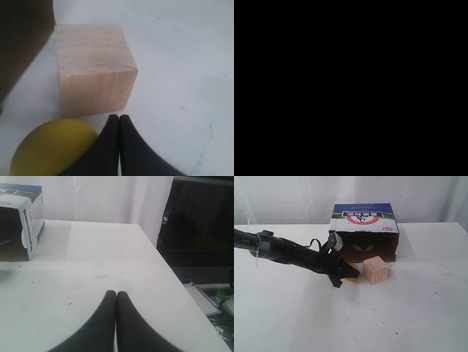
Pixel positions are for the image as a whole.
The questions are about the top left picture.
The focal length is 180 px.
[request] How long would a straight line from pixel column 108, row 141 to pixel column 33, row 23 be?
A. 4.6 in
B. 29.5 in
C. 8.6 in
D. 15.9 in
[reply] C.
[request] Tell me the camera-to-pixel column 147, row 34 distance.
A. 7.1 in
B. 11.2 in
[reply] B.
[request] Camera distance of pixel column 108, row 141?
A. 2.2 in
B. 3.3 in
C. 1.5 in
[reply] B.
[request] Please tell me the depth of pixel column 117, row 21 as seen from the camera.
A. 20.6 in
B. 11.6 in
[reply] B.
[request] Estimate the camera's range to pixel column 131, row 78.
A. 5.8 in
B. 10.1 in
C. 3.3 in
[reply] A.
